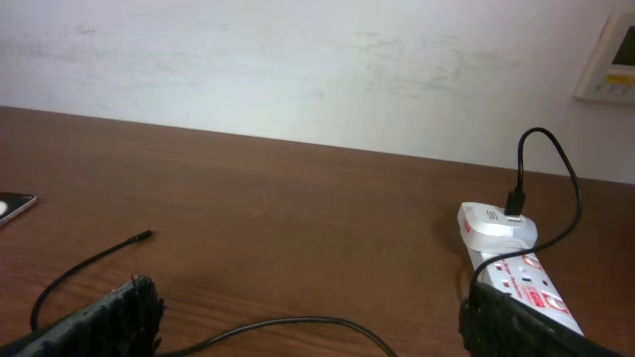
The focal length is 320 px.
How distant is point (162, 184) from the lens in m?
0.473

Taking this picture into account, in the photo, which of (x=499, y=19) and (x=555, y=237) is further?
(x=499, y=19)

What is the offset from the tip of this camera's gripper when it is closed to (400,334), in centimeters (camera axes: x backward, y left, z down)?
(-18.7, -7.6, 10.4)

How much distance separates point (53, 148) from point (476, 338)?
0.686 m

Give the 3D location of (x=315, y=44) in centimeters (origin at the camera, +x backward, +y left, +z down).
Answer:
(-55.7, -0.1, -23.1)

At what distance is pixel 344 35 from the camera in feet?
1.782

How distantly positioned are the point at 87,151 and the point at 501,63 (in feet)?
2.336

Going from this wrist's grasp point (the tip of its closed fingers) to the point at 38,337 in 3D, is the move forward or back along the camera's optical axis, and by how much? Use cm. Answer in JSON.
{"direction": "back", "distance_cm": 3.6}

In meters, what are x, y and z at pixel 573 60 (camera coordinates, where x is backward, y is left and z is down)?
(-0.506, -0.412, -0.185)

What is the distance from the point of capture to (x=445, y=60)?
53.6cm

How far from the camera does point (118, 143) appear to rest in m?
0.586

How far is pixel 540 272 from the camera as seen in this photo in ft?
1.070

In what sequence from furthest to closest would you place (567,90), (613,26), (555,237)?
(567,90) > (613,26) > (555,237)

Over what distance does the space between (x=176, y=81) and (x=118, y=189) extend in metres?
0.271

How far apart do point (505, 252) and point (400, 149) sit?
0.315 meters

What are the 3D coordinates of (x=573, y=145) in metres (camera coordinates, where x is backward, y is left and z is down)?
(-0.566, -0.460, -0.057)

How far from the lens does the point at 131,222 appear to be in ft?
1.284

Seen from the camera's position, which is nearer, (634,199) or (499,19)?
(499,19)

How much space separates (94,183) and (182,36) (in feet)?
0.999

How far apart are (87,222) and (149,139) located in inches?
10.38

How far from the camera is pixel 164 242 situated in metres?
0.365

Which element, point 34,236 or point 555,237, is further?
point 555,237

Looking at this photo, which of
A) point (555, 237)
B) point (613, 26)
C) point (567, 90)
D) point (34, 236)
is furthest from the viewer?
point (567, 90)

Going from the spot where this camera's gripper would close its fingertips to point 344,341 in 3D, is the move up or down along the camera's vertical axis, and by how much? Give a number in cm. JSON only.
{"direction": "down", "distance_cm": 10.5}

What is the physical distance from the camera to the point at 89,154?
54.3cm

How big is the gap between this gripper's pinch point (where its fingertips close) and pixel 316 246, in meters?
0.287

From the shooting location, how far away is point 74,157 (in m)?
0.528
